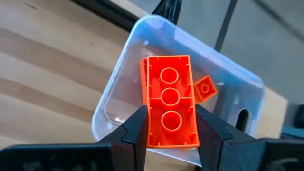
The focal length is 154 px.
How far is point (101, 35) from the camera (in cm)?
21.8
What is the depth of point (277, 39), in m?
1.567
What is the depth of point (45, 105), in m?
0.193
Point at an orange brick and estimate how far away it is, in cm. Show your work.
Position in the image: (169, 95)
Endpoints: (165, 56), (173, 148)
Apparent size = √((173 − 165)² + (148 − 56)²) = 92 px
Physical size ≈ 6.2 cm
Depth = focal length × physical size / apparent size = 154 × 6.2 / 92 = 10.4 cm
